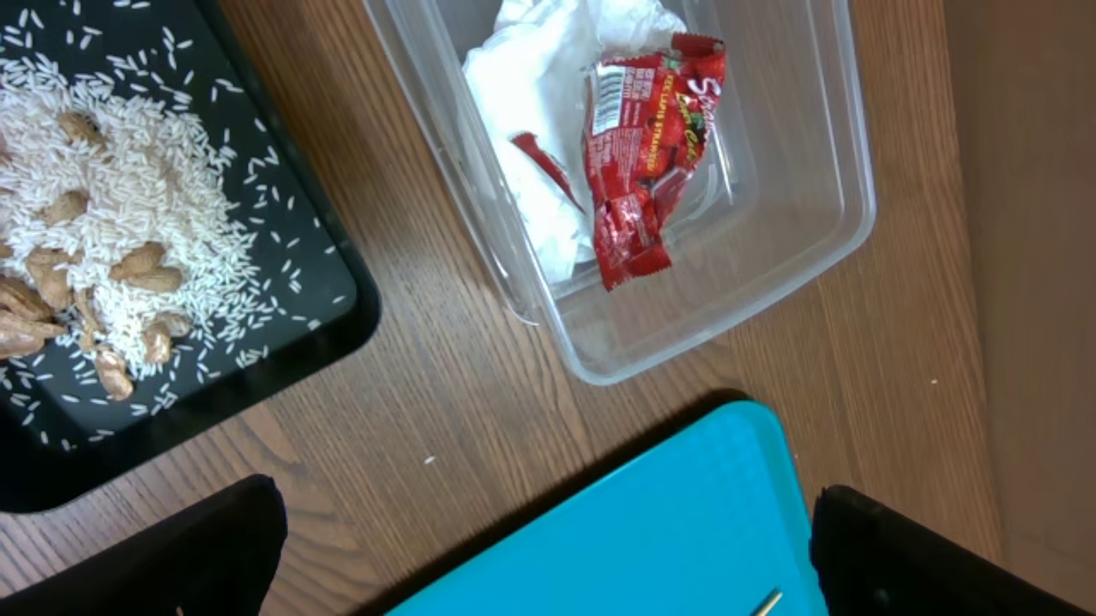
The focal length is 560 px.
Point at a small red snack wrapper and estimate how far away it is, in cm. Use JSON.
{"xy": [656, 91], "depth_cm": 26.7}
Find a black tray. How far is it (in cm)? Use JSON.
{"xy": [112, 438], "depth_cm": 27.5}
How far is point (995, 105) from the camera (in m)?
0.414
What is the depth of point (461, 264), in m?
0.321
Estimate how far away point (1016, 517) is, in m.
0.567
